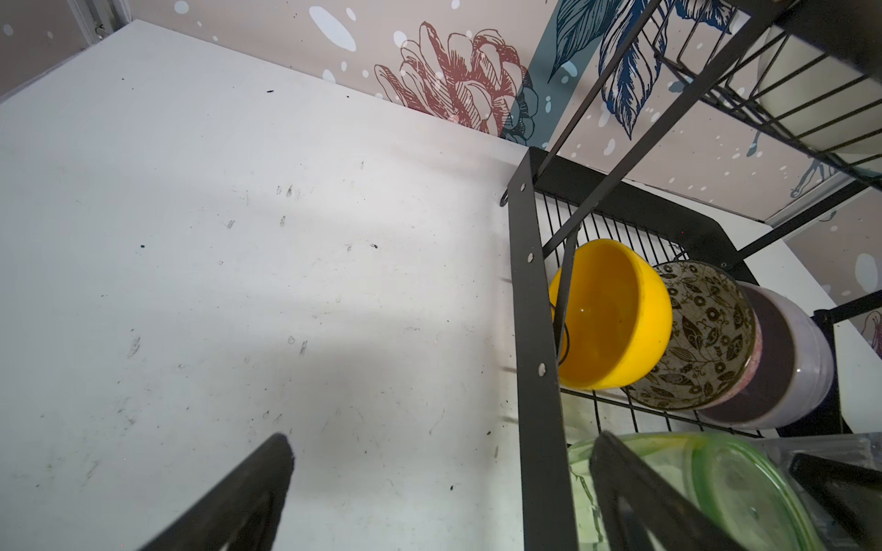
end effector lateral offset to the yellow bowl at pixel (620,318)	14.4cm to the right
the yellow bowl at pixel (620,318) approach depth from the fingertips	13.6cm
